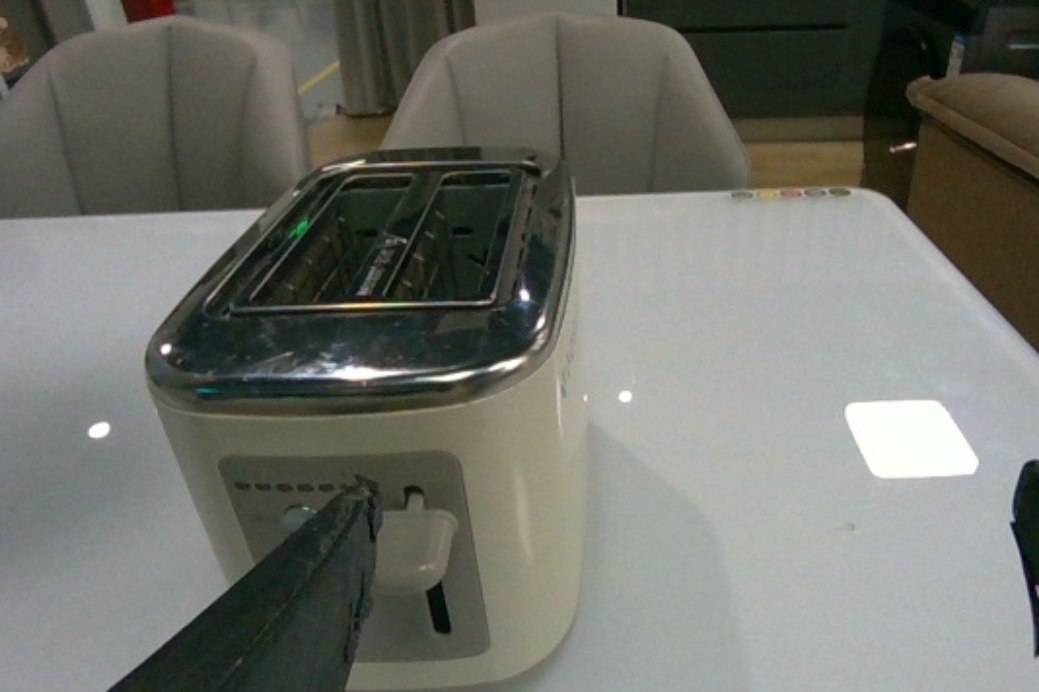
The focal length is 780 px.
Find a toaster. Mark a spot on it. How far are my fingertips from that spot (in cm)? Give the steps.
Where the fingertips would meet: at (663, 488), depth ≈ 10.0 cm
Toaster: at (380, 335), depth ≈ 27.1 cm
Forward = object depth - fingertip depth = 27.1 - 10.0 = 17.1 cm
Right of the fingertips ≈ -8.6 cm
Down from the fingertips ≈ -1.5 cm
Straight-line distance = √(forward² + right² + down²) = √(17.1² + (-8.6)² + (-1.5)²) = 19.2 cm
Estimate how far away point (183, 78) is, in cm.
103.6
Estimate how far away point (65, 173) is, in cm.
104.6
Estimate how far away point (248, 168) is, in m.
1.006
